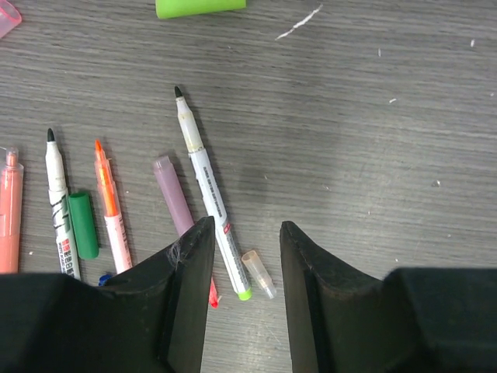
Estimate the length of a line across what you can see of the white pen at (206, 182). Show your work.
Actual size ≈ 13.3 cm
Opposite edges: (175, 87), (245, 299)
Size in pixels = √((245 - 175)² + (299 - 87)²) = 223 px
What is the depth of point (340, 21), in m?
0.144
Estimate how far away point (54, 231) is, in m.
0.198
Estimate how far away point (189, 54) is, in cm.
15.5
